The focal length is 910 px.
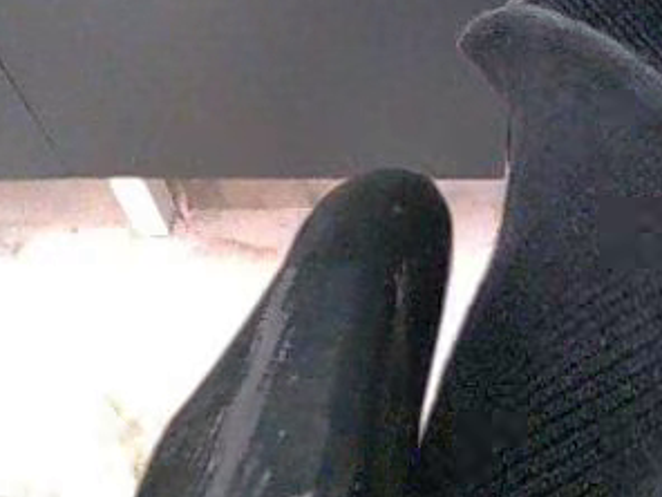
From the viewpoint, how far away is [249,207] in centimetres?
105.7

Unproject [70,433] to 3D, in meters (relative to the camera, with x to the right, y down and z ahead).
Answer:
(-0.256, 0.184, 0.944)

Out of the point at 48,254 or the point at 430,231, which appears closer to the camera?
the point at 430,231

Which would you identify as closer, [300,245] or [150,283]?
[300,245]

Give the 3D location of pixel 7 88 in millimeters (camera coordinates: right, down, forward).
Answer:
(-249, -125, 735)

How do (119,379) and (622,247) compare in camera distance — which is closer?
(622,247)

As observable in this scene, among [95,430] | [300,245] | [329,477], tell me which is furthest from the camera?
[95,430]

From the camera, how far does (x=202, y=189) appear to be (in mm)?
1076

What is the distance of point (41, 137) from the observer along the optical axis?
78.9 centimetres

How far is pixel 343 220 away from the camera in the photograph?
83 mm

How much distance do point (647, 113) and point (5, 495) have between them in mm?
944

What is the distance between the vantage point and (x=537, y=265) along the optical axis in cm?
8.2

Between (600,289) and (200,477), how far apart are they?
3.5cm

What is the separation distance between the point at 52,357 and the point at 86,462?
0.124 m

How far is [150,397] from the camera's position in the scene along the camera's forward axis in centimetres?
95.4

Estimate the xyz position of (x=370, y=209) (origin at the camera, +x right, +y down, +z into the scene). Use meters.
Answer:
(0.004, -0.004, 0.084)

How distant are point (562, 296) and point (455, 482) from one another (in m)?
0.018

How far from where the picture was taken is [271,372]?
65 millimetres

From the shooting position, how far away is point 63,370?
3.215 ft

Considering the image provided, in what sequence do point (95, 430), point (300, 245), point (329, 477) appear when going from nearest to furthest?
point (329, 477), point (300, 245), point (95, 430)

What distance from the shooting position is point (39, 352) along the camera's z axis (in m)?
0.993

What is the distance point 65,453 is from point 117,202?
29.3 cm

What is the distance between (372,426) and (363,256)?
1.8cm
